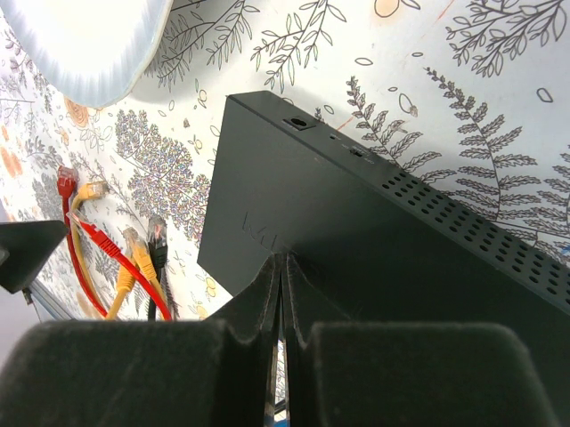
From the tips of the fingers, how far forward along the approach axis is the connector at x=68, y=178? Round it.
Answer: 16 cm
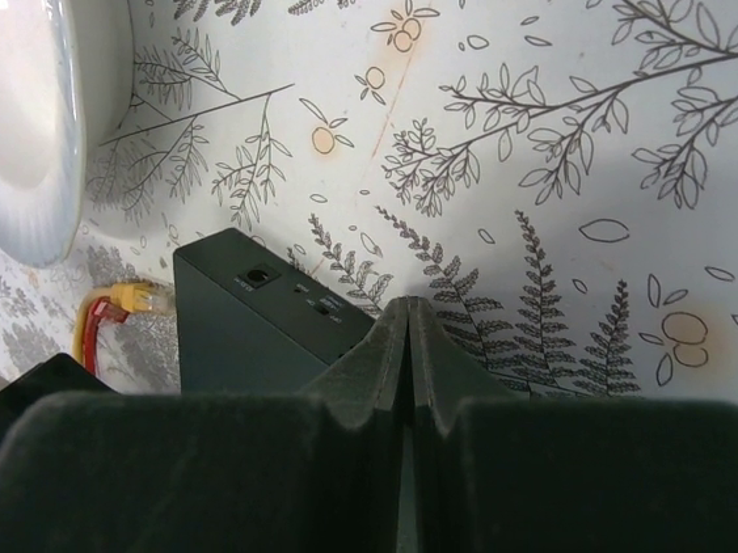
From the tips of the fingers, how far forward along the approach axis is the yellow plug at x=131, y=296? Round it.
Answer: 5 cm
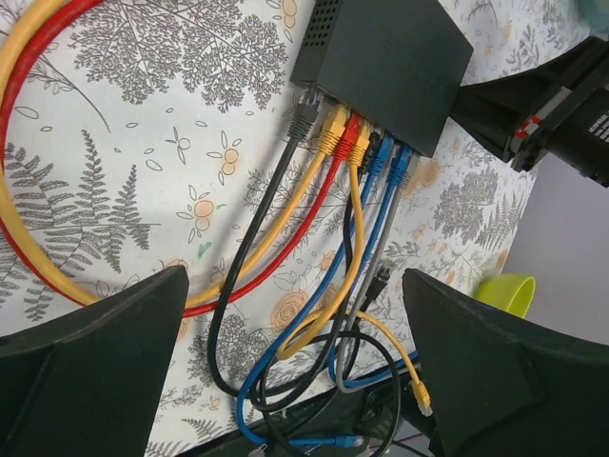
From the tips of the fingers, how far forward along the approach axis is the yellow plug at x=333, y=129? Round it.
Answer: 13 cm
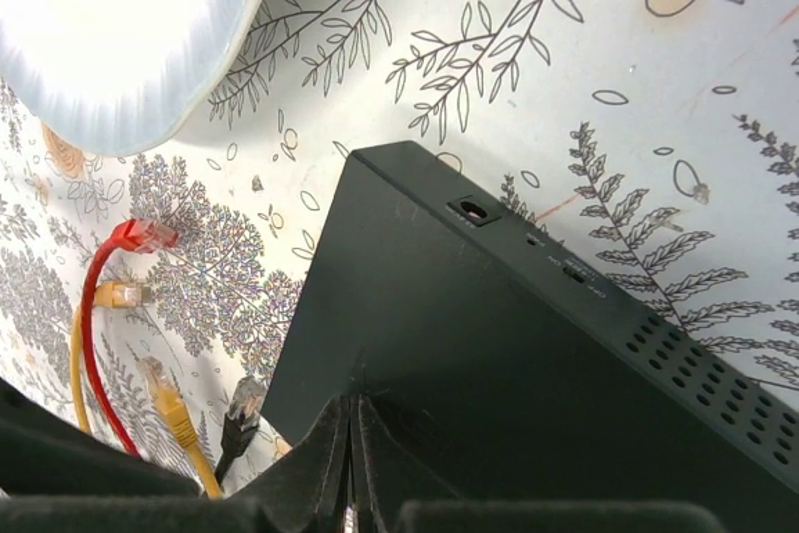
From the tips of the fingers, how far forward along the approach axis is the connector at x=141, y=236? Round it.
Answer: 10 cm
